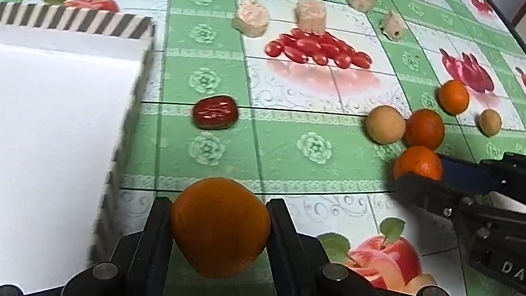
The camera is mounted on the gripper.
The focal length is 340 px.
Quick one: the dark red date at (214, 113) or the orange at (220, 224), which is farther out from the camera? the dark red date
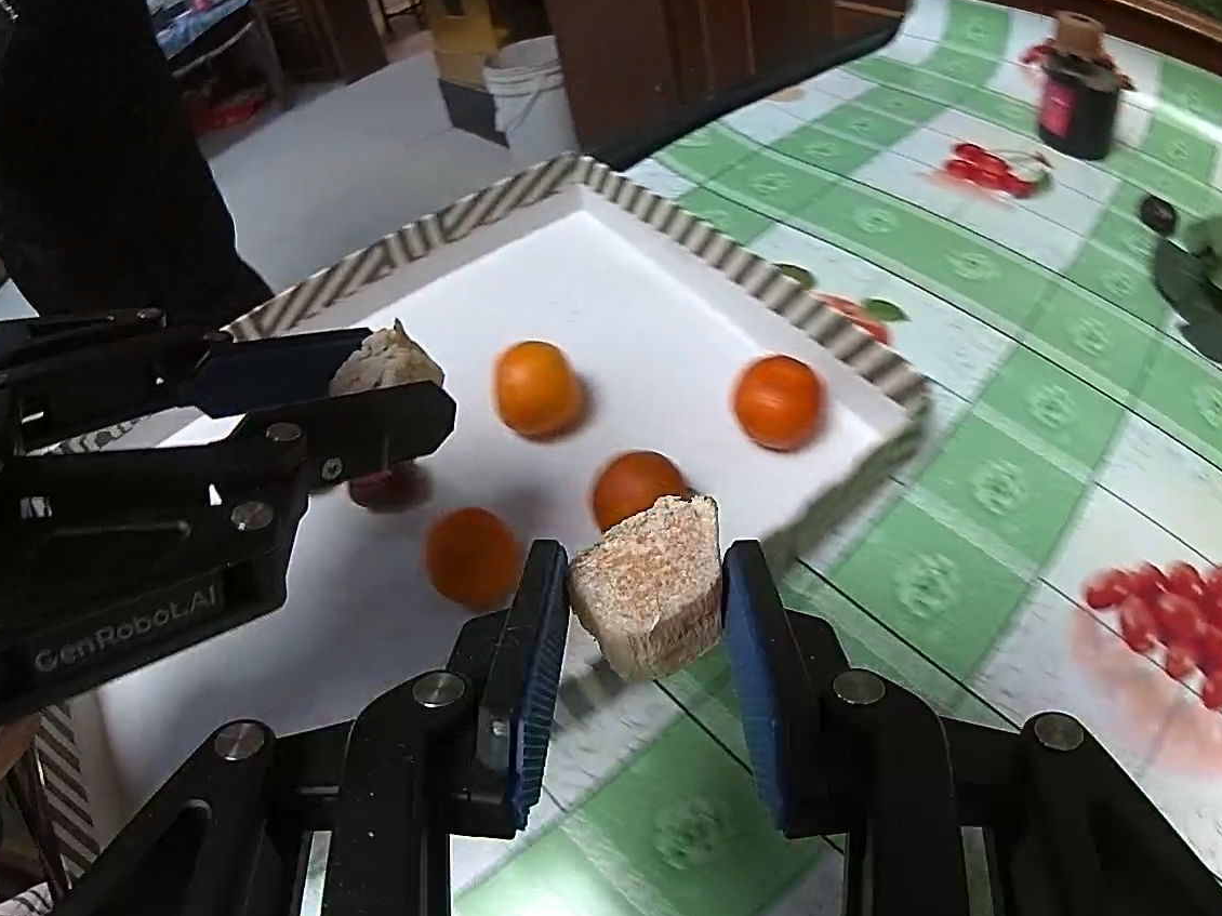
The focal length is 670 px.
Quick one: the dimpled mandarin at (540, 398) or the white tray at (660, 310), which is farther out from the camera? the white tray
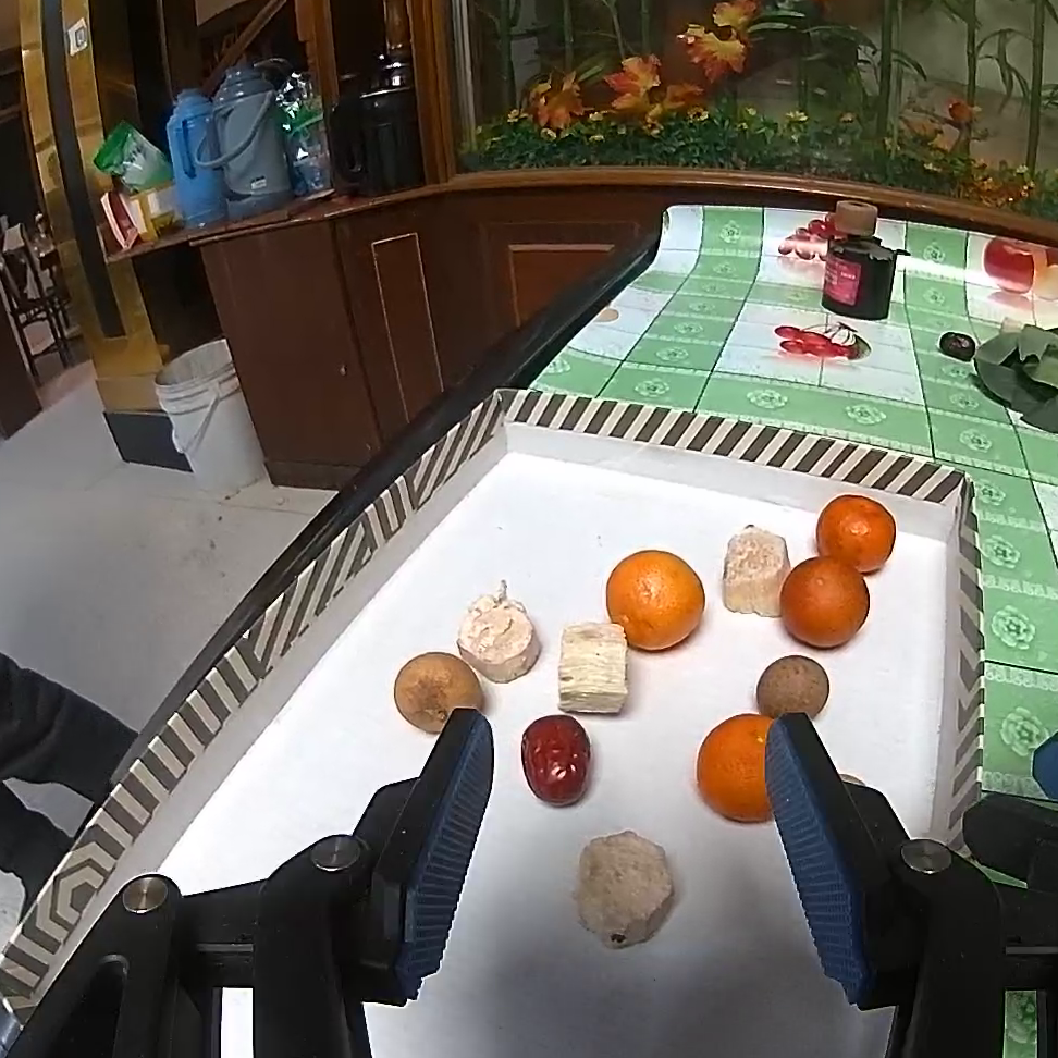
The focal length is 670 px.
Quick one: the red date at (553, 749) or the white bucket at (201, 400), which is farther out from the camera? the white bucket
